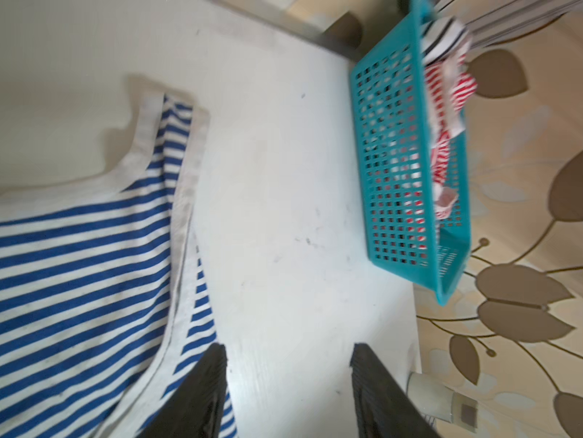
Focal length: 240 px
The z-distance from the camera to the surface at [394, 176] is 0.32 m.
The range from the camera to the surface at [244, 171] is 0.22 m.
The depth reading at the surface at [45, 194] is 0.13 m.
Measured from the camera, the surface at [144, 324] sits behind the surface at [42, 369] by 0.03 m.
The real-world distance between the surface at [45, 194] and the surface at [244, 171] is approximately 0.13 m.
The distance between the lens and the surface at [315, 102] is 0.29 m.
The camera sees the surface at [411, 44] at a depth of 0.27 m.
